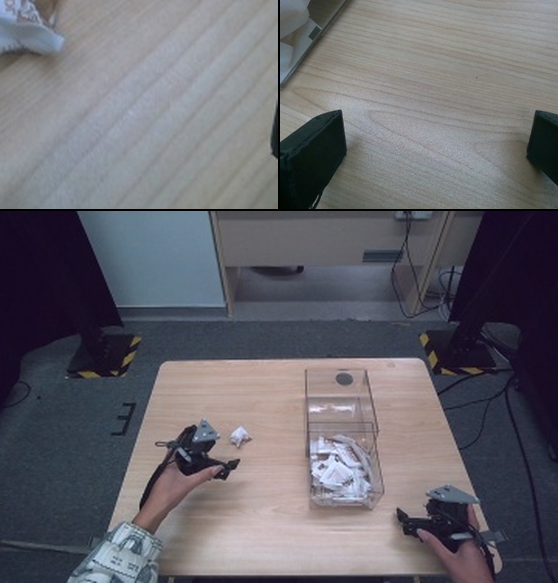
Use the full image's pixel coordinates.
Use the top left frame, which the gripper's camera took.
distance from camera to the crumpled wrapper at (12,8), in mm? I'd estimate 167 millimetres.
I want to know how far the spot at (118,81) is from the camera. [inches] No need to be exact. The spot at (118,81) sits about 7 inches away.
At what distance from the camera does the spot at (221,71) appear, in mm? About 174 millimetres.
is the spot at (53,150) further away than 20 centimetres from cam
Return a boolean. false
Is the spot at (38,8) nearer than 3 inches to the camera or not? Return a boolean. false
